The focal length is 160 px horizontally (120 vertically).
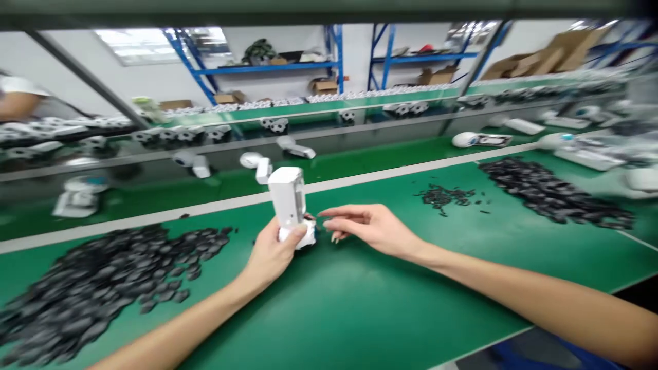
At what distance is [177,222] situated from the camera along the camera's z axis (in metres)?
0.339

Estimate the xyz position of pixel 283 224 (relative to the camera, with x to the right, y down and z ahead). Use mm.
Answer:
(-64, 71, 203)

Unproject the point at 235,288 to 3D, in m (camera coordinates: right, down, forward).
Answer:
(-0.117, 0.168, 0.190)

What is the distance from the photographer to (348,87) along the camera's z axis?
2.574m

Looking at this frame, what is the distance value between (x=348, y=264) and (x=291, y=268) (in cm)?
9.2

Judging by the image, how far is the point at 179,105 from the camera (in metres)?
2.079

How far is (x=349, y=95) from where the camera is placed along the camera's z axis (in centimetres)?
218.5

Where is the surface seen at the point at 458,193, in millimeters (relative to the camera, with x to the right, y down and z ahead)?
(287, 34, 369)

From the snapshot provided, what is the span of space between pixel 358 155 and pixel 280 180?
0.421 metres

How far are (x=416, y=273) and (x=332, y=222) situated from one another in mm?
158

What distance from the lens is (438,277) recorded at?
0.223 meters

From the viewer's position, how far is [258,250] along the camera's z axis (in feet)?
0.707

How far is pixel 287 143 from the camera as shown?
53.6 cm

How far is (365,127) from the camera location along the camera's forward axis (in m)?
0.876

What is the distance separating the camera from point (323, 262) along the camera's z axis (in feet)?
0.848
